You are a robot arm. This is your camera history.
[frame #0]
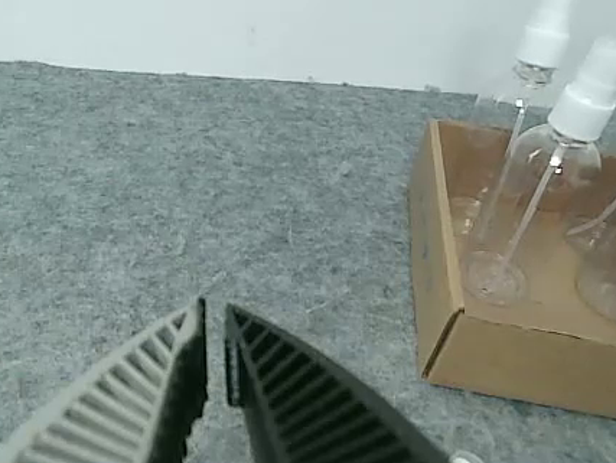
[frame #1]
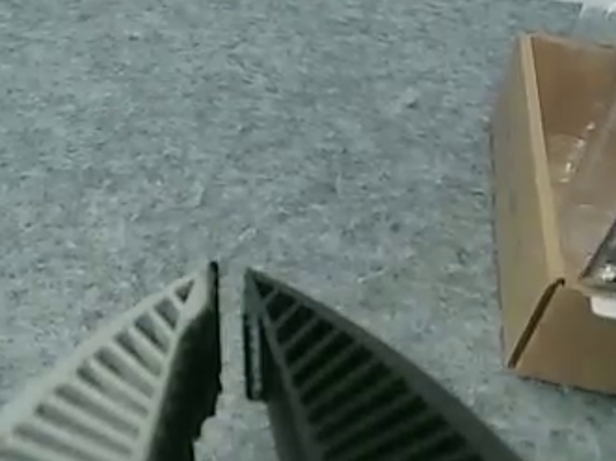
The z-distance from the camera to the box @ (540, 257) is 33.7 centimetres.
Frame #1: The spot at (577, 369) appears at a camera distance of 34.2 centimetres.
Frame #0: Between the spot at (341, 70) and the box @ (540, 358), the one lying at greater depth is the spot at (341, 70).
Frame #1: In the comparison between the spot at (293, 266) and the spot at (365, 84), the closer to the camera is the spot at (293, 266).
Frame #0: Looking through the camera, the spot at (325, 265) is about 42.2 centimetres away.
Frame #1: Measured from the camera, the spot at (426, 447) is 9.4 centimetres away.
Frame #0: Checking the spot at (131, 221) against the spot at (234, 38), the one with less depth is the spot at (131, 221).
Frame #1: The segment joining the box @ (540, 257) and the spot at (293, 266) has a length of 12.3 centimetres.
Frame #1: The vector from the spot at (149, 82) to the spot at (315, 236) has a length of 14.0 centimetres.
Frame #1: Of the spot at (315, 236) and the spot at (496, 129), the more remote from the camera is the spot at (496, 129).
